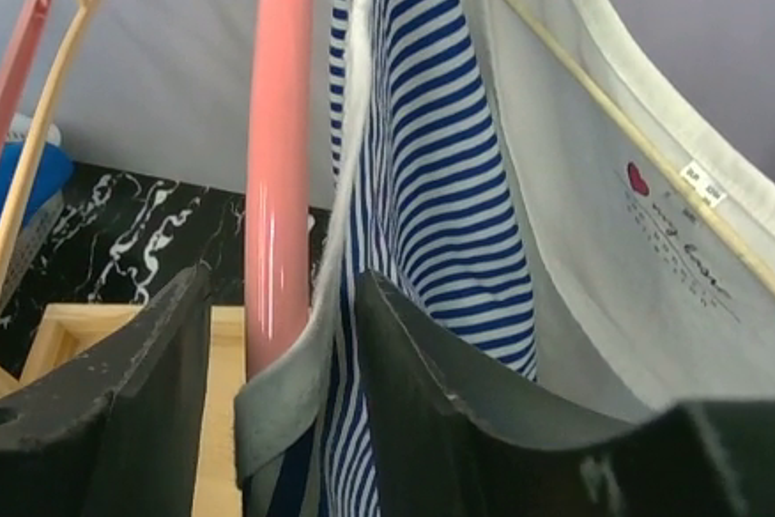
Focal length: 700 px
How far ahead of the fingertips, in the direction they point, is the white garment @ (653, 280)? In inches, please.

2.5 inches

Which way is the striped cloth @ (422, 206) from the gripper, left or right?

Right

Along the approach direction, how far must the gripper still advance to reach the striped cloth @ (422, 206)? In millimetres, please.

70 millimetres

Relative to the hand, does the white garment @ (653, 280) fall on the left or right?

Right

